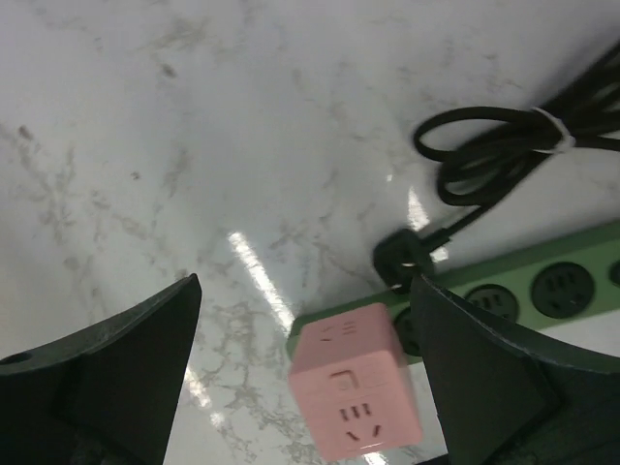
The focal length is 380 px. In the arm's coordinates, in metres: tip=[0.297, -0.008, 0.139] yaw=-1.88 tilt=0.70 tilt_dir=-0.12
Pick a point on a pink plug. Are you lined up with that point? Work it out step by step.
Pink plug: pixel (350, 382)
Going straight down, the gripper lands at: (332, 230)
Error right in the picture ≈ 0.018 m
Error up in the picture ≈ -0.066 m
Picture right, in the arm's axes = (cos(yaw), sin(yaw)) = (cos(-1.88), sin(-1.88)) = (-0.304, -0.953)
Picture up, in the arm's axes = (-sin(yaw), cos(yaw)) = (0.953, -0.304)
Move = error right × picture right + error up × picture up = 0.018 × (-0.304, -0.953) + (-0.066) × (0.953, -0.304) = (-0.068, 0.003) m
Target = tip + move = (0.297, -0.008) + (-0.068, 0.003) = (0.229, -0.005) m
Distance to move = √((-0.068)² + 0.003²) = 0.068 m
Lined up (within 0.02 m)? 0.068 ≥ 0.02, so no
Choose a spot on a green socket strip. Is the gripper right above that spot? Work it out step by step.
Green socket strip: pixel (593, 249)
Going straight down, the gripper lands at: (332, 230)
Error right in the picture ≈ 0.160 m
Error up in the picture ≈ -0.005 m
Picture right, in the arm's axes = (cos(yaw), sin(yaw)) = (cos(-1.88), sin(-1.88)) = (-0.304, -0.953)
Picture up, in the arm's axes = (-sin(yaw), cos(yaw)) = (0.953, -0.304)
Move = error right × picture right + error up × picture up = 0.160 × (-0.304, -0.953) + (-0.005) × (0.953, -0.304) = (-0.053, -0.151) m
Target = tip + move = (0.297, -0.008) + (-0.053, -0.151) = (0.244, -0.159) m
Distance to move = √((-0.053)² + (-0.151)²) = 0.160 m
Lined up (within 0.02 m)? 0.160 ≥ 0.02, so no
